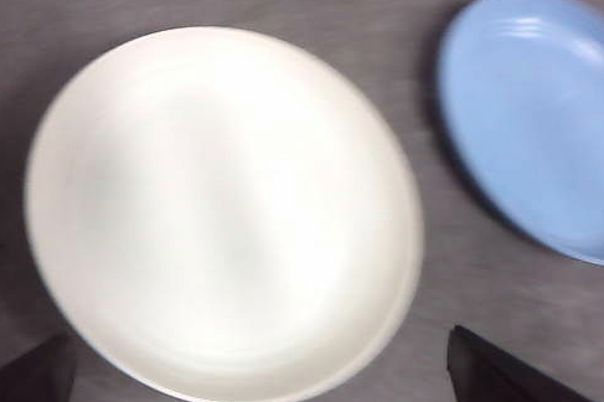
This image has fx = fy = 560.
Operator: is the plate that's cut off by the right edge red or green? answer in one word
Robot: blue
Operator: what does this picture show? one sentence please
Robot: a white plate and part of a blue plate sit on a grayish surface, with dark gripper tips poking in at the bottom corners.
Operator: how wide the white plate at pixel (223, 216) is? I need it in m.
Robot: 0.207 meters
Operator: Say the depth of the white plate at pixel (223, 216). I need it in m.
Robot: 0.308 meters
